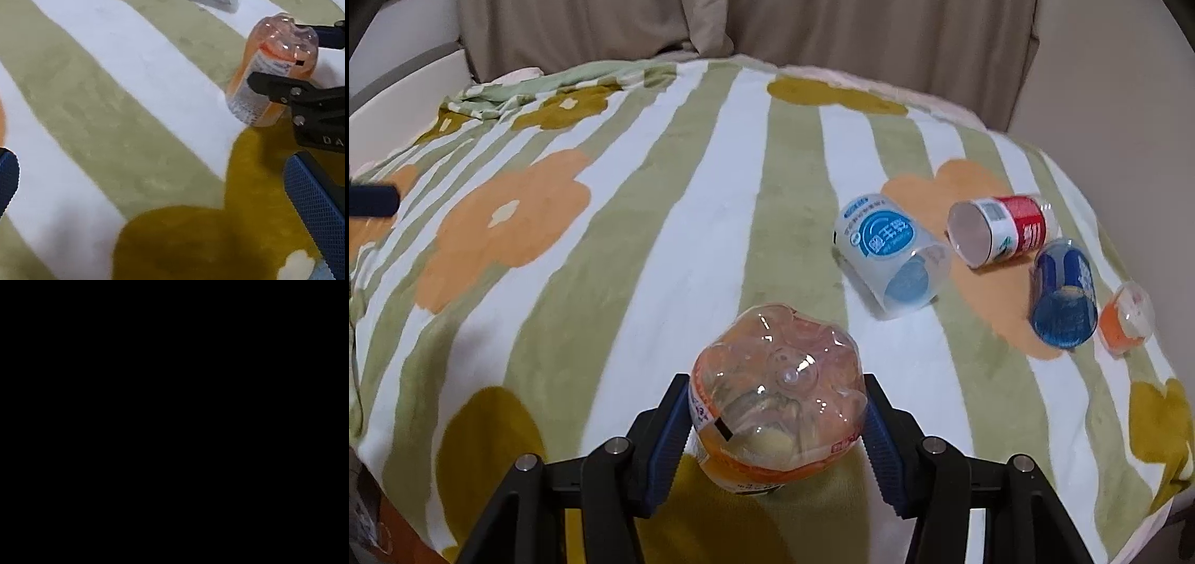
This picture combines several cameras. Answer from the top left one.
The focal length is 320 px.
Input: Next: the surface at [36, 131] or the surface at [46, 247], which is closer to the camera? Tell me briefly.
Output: That's the surface at [46, 247].
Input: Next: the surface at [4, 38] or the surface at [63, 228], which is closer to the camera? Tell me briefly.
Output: That's the surface at [63, 228].
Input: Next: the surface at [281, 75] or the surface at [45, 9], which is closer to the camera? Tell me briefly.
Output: That's the surface at [281, 75].
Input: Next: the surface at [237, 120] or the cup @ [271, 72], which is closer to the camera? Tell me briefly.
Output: That's the cup @ [271, 72].
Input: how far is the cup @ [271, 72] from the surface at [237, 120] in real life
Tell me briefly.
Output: 2.5 inches
